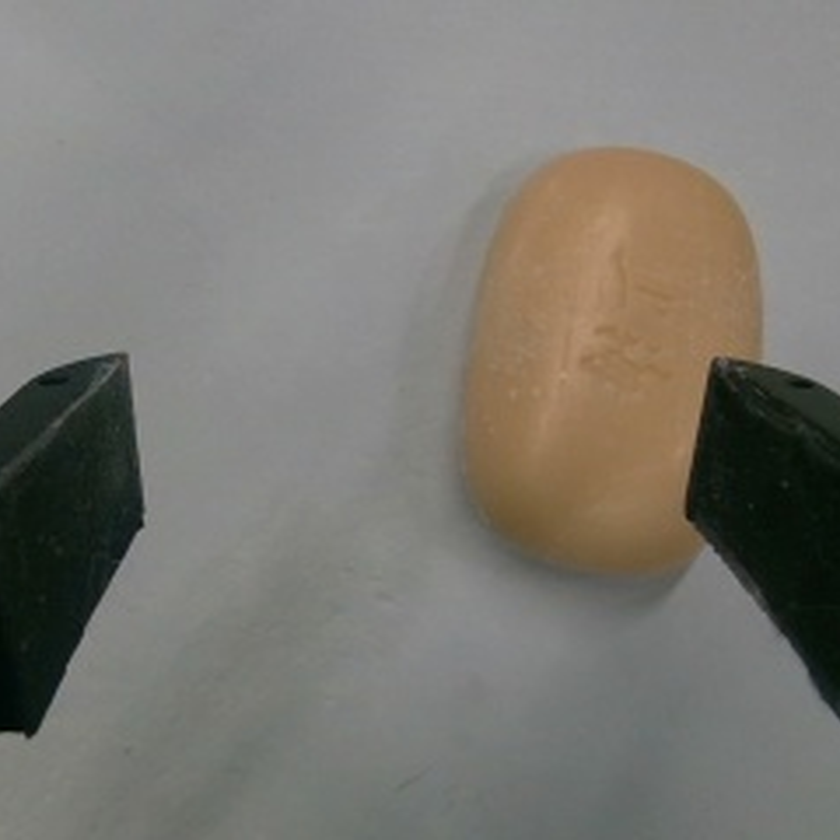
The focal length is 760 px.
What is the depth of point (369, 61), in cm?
18.9
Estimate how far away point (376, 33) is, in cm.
19.1
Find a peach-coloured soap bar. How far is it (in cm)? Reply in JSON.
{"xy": [621, 264], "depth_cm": 15.1}
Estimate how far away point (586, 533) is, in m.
0.143
